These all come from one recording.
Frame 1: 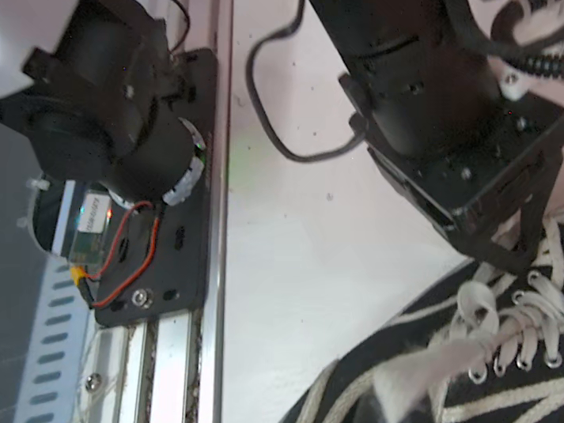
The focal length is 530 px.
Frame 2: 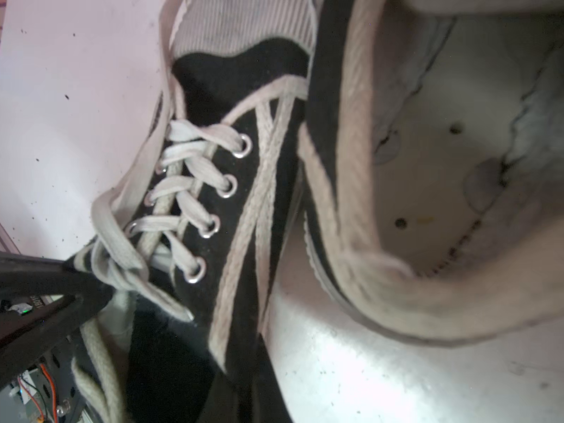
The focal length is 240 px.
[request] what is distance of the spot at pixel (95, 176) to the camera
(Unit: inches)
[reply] 7.6
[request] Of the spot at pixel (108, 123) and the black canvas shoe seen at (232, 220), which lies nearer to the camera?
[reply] black canvas shoe seen at (232, 220)
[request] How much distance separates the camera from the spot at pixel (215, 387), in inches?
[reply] 2.6
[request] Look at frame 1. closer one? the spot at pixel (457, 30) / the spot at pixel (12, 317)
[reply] spot at pixel (457, 30)
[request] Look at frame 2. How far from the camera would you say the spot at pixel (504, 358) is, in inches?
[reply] 4.3
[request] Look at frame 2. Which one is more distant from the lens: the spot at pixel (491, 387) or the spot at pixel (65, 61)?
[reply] spot at pixel (65, 61)
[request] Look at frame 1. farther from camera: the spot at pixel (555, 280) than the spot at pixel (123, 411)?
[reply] no
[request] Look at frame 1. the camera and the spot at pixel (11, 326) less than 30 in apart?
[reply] yes
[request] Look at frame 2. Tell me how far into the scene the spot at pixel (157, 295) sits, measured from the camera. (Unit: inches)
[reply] 3.6
